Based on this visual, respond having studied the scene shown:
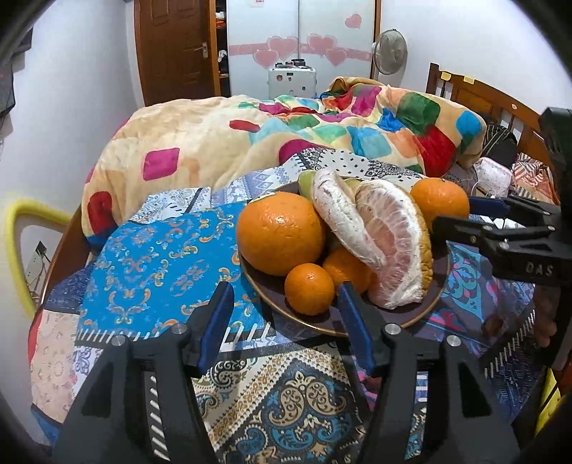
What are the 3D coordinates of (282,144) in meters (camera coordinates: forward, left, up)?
(0.396, 0.009, 0.164)

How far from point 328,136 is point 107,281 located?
51.9cm

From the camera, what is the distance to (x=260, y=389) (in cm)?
11.3

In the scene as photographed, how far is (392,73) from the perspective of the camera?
132.3cm

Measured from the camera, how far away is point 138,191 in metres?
0.401

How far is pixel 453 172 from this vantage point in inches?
21.39

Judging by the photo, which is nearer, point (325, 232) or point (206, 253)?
point (325, 232)

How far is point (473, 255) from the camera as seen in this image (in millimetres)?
184

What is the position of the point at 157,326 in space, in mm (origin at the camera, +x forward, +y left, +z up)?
(142, 103, -77)

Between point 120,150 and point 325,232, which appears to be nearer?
point 325,232

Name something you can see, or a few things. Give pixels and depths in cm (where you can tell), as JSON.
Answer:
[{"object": "heaped colourful blanket", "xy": [286, 143], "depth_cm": 39.6}, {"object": "dark brown plate", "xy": [266, 286], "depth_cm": 15.3}, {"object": "wooden headboard", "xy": [483, 96]}, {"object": "yellow hoop", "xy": [10, 231]}]

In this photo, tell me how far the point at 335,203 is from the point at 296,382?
0.118 m

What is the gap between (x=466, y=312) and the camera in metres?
0.137

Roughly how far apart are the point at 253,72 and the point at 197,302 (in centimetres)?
197.8

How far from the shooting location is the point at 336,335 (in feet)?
0.394

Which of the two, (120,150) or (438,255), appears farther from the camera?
(120,150)

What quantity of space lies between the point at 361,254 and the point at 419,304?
0.066 meters

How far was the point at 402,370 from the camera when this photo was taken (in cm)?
5.2
